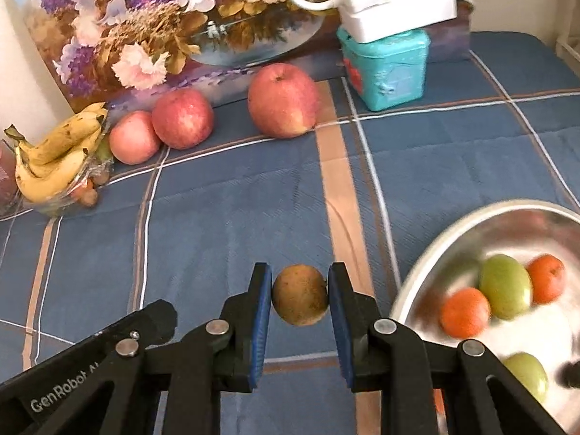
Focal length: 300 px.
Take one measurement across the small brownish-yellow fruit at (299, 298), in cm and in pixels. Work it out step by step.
True span ≈ 2.7 cm
Opposite edges: (296, 264), (302, 326)
Span in the image = √((302 − 296)² + (326 − 264)²) = 62 px
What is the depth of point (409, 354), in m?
0.07
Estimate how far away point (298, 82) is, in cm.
27.6
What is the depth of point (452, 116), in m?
0.28
